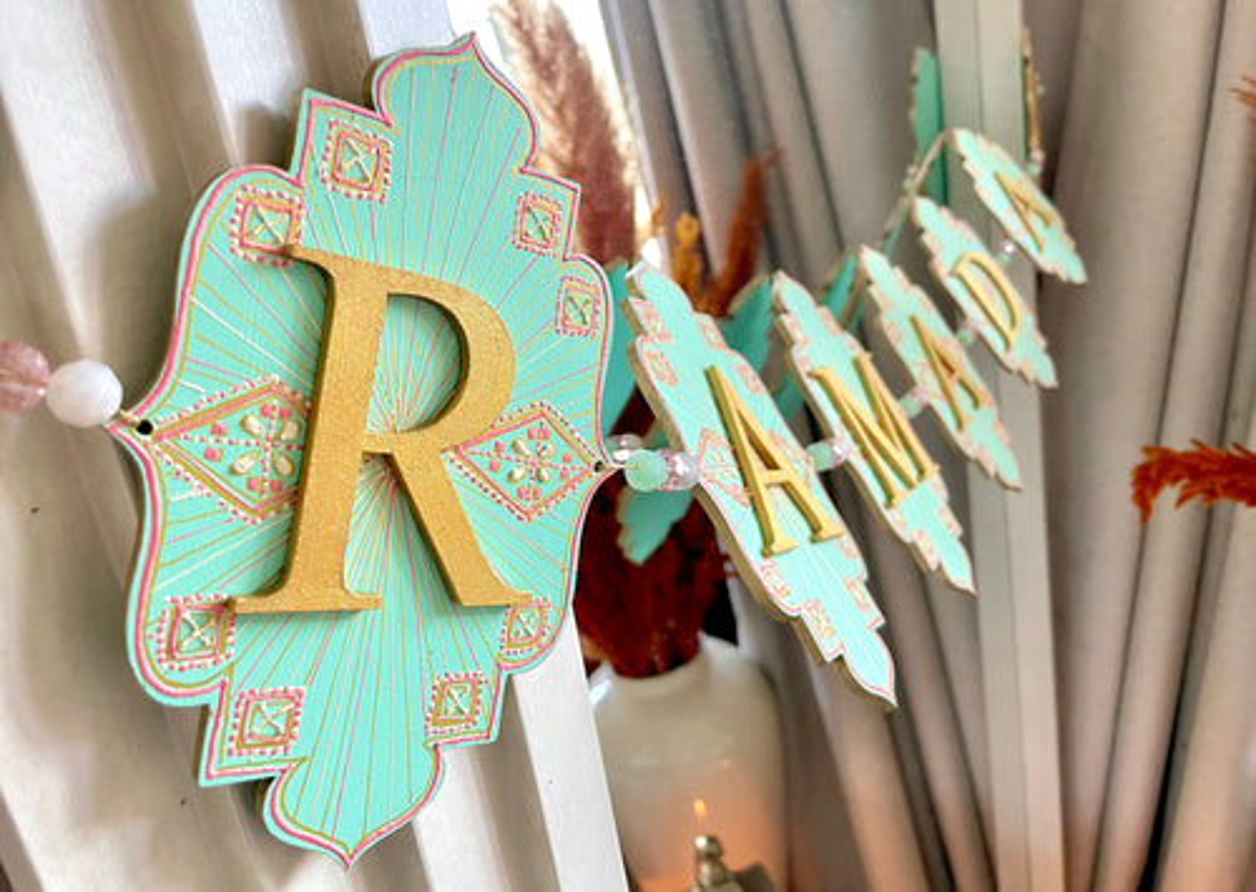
Q: Jaw opening for the hanging banner flag at 368,446 in centimeters? Just the number.
A: 11.2
Q: The white bead at 84,393: how wide in centimeters? Just the number.
A: 1.5
Q: What's the end-to-end length of the hanging banner flag at 368,446 in centimeters? Just the number.
A: 19.3
